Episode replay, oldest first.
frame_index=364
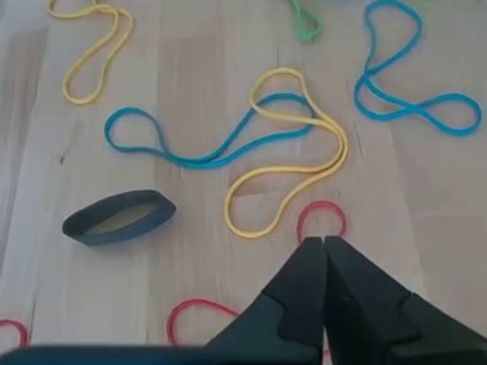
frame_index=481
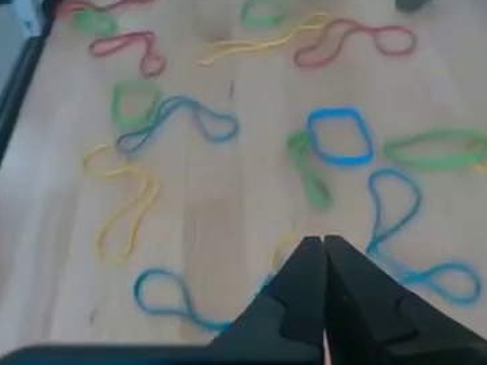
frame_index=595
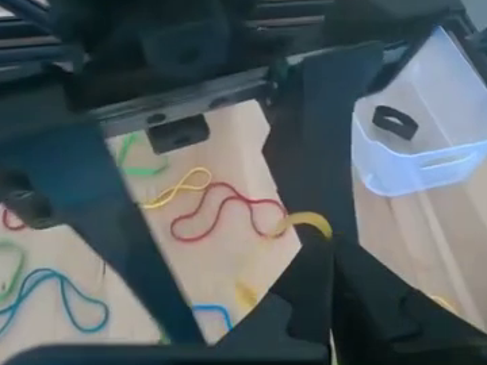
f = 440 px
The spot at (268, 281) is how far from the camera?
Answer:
Approximately 40.7 cm.
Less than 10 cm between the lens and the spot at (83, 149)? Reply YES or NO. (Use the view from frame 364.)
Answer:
NO
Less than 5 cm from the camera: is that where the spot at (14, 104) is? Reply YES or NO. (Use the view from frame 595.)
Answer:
NO
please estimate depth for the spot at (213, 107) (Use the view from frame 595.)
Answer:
Looks like 14.7 cm.
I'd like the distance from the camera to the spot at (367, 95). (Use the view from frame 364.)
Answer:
The spot at (367, 95) sits about 25.8 cm away.
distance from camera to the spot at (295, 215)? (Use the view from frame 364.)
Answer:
23.5 cm from the camera.
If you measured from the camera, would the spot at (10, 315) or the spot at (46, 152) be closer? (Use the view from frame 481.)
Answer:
The spot at (10, 315) is nearer the lens.
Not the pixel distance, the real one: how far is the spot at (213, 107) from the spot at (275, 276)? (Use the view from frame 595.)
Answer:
Approximately 28.9 cm.
